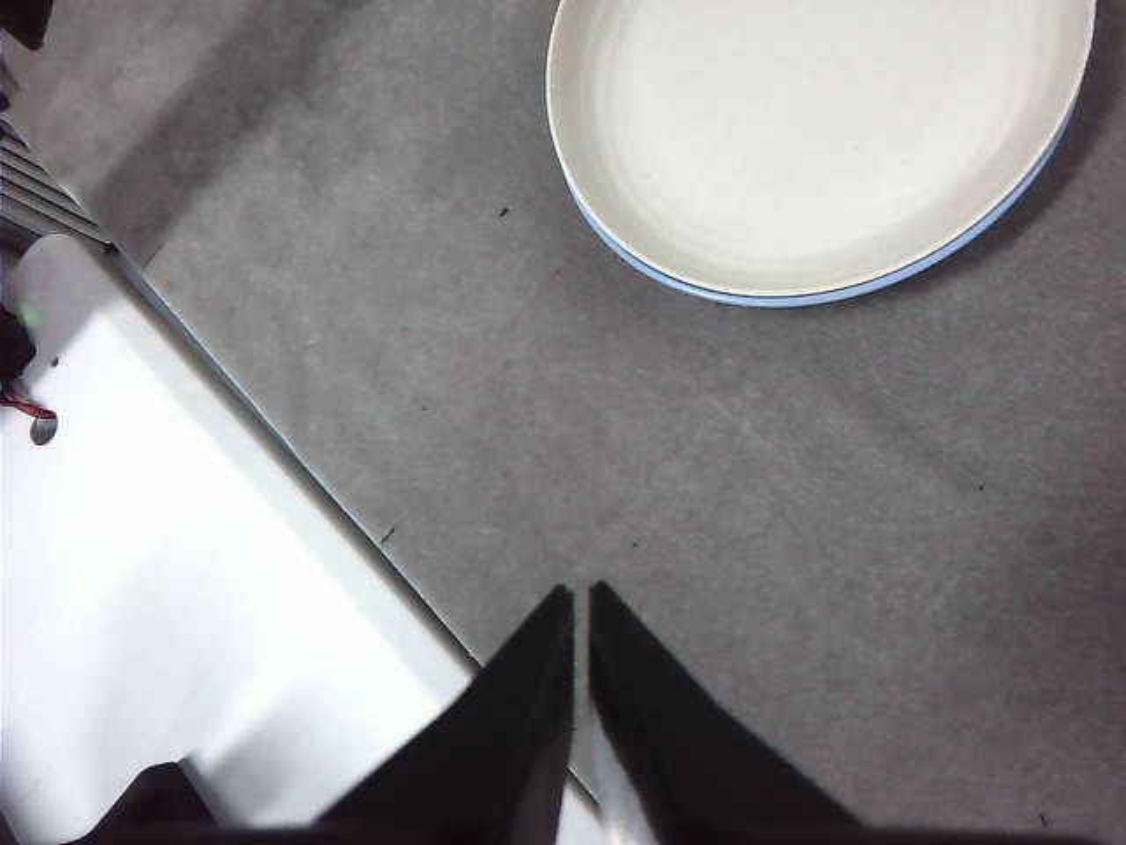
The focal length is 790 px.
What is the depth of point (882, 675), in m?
0.28
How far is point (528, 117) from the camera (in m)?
0.38
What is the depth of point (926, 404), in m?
0.29
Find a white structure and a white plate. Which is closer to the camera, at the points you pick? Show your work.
White structure: at (159, 580), depth ≈ 38.6 cm
White plate: at (810, 124), depth ≈ 32.3 cm
Depths: 32.3 < 38.6
Closer to the camera: white plate
